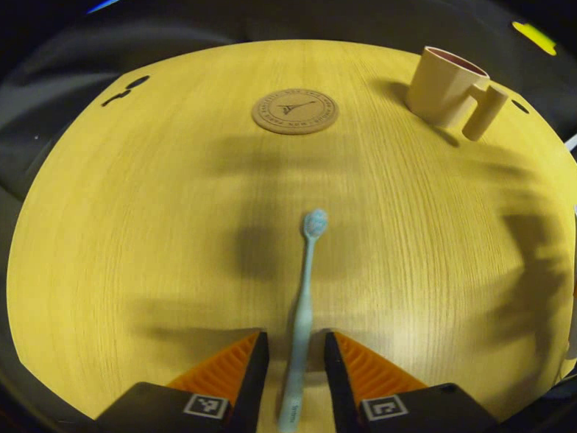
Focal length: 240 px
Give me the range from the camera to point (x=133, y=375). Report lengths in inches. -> 4.7 in
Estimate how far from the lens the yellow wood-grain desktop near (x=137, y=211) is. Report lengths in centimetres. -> 18.8 cm
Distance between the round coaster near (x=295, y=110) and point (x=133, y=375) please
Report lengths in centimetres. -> 32.9 cm
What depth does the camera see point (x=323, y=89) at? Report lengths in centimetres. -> 25.9 cm
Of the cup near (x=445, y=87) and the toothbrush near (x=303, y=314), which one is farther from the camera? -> the cup
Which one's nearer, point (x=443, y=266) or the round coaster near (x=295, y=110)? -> point (x=443, y=266)
